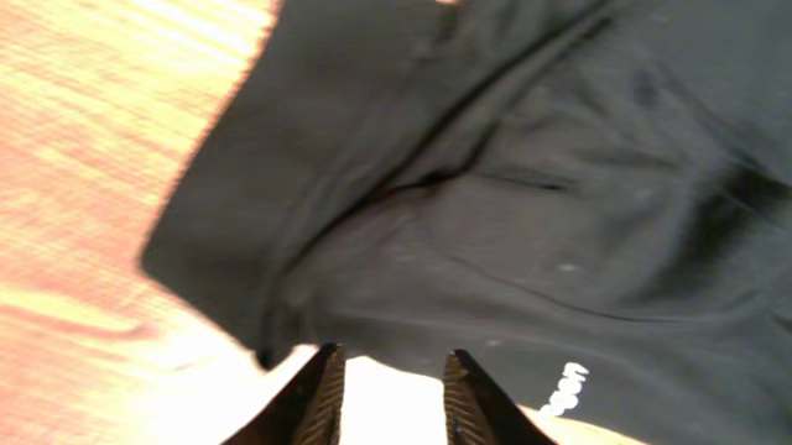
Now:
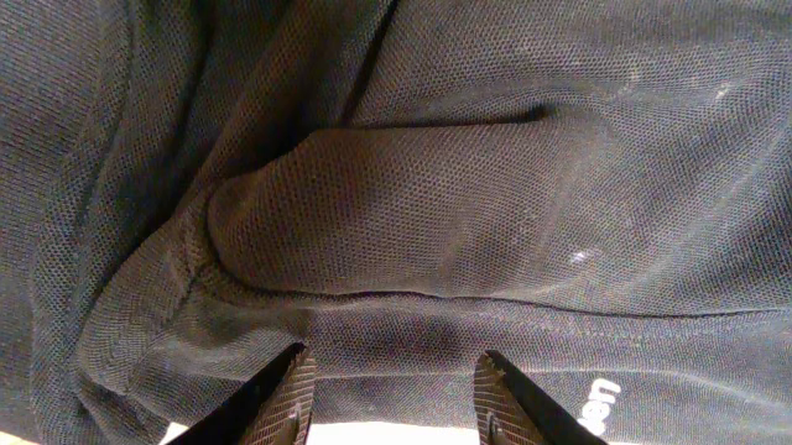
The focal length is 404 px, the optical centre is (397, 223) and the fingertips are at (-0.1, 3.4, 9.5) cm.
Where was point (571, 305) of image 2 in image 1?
[560, 299]
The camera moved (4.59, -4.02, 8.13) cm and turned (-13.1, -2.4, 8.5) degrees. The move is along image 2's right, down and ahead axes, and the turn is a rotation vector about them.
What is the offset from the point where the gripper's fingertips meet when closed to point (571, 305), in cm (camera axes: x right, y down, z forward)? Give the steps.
Match in image 1: (560, 299)
Lens distortion: small
Without the rotation = (560, 299) rotated by (13.1, 2.4, -8.5) degrees = (581, 180)
Shift in y = 180 - 305 = -125 px
Pixels from centre = 180 - 223 = -43 px
Depth = (focal length * move down - pixels from centre * move ahead) / shift = (404 * (-4.02) - (-43) * 8.13) / (-125) = (-1624.08 - (-349.59)) / (-125) = -1274.49 / (-125) = 10.2 cm
Right of the camera = (x - centre x) * depth / focal length = (571 - 397) * 10.2 / 404 = 4.4 cm
Down from the camera = (y - centre y) * depth / focal length = (305 - 223) * 10.2 / 404 = 2.1 cm
From the fingertips = (right, down, depth) - fingertips = (4.4, 2.1, 10.2) - (-0.1, 3.4, 9.5) = (4.5, -1.3, 0.7) cm
Between the fingers? maybe
